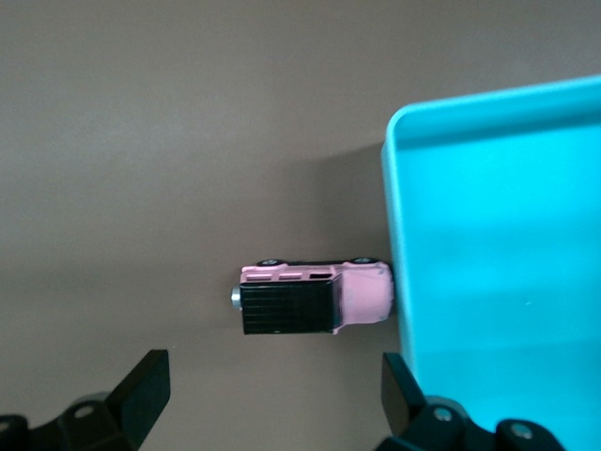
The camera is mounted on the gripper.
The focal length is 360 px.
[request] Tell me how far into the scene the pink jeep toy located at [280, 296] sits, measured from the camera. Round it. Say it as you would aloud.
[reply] eleven inches
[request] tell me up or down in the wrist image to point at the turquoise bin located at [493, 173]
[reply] up
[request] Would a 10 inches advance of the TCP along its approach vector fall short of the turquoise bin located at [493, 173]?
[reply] no
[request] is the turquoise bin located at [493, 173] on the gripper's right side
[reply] yes
